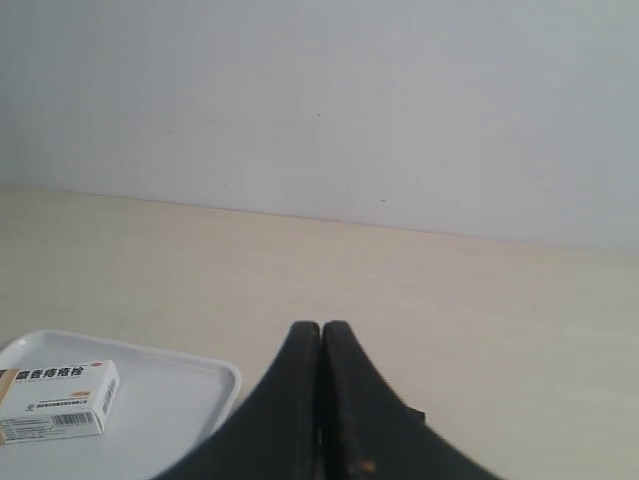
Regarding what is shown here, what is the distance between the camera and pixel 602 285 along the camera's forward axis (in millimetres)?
591

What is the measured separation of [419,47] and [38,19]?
50.9cm

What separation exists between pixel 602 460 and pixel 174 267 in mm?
499

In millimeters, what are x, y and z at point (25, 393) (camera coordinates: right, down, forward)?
(-248, 147, 420)

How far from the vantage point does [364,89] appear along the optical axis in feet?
2.000

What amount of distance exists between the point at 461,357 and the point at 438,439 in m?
0.456

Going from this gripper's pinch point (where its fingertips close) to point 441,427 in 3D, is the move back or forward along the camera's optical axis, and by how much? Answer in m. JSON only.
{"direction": "forward", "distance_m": 0.308}

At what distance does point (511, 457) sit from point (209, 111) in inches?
21.19

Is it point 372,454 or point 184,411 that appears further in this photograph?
point 184,411

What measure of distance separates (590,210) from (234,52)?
1.611ft

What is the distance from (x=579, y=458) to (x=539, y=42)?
0.406 m

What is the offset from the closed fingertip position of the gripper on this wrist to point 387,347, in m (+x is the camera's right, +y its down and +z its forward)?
(0.073, 0.100, 0.389)

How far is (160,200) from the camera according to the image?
2.611 feet

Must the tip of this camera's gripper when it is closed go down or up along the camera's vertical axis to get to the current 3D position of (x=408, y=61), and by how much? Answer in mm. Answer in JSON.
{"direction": "up", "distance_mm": 217}

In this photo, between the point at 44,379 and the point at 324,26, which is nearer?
the point at 44,379

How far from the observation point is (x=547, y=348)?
50.5 centimetres

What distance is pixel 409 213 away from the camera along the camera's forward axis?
69.3 cm

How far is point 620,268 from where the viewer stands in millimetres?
619

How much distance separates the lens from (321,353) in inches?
3.90

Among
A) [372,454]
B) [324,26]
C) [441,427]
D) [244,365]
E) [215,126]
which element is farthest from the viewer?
[215,126]

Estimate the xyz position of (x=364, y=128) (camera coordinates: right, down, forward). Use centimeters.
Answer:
(6.1, -11.9, 63.8)

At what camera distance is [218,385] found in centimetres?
46.9

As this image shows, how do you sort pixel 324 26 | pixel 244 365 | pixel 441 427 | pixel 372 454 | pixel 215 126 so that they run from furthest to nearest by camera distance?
pixel 215 126, pixel 324 26, pixel 244 365, pixel 441 427, pixel 372 454

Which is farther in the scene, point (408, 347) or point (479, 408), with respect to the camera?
point (408, 347)

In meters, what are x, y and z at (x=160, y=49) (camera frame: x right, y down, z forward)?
(-0.207, -0.223, 0.649)

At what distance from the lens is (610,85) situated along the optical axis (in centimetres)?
53.9

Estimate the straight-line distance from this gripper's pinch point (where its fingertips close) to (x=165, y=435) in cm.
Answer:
36.4
